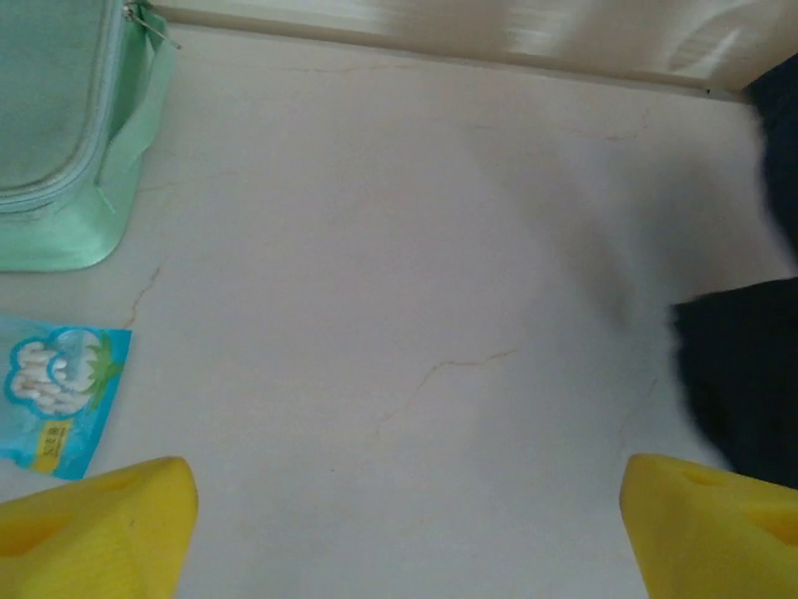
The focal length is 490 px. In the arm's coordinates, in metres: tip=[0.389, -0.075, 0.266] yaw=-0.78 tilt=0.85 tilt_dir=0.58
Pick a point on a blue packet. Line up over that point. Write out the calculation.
Blue packet: at (59, 371)
Spot straight below the gripper: (321, 490)
Offset right in the picture: about -0.164 m
Offset up in the picture: about 0.068 m
Picture right, in the arm's axes = (cos(yaw), sin(yaw)) = (cos(-0.78), sin(-0.78)) = (0.711, -0.703)
Picture up, in the arm's axes = (-sin(yaw), cos(yaw)) = (0.703, 0.711)
Move = offset right * picture right + offset up * picture up = -0.164 * (0.711, -0.703) + 0.068 * (0.703, 0.711) = (-0.069, 0.164) m
New position = tip + move = (0.389, -0.075) + (-0.069, 0.164) = (0.320, 0.089) m
Length of the move = sqrt((-0.069)^2 + 0.164^2) = 0.178 m
Already lined up (within 0.02 m)? 0.178 >= 0.02, so no
